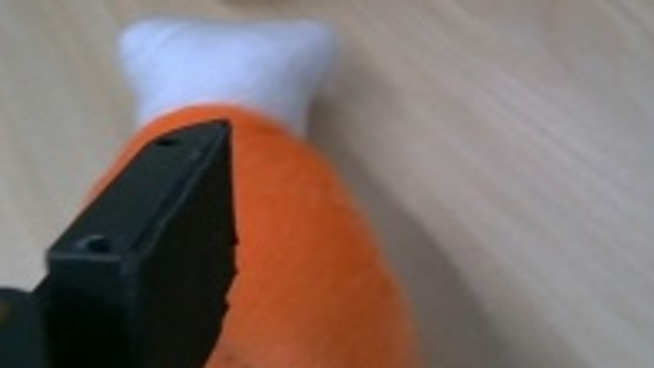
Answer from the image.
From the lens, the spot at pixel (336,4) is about 213 mm away.
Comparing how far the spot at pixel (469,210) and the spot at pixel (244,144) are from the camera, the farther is the spot at pixel (469,210).
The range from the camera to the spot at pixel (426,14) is 203 mm.
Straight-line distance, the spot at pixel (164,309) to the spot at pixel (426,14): 149 mm.
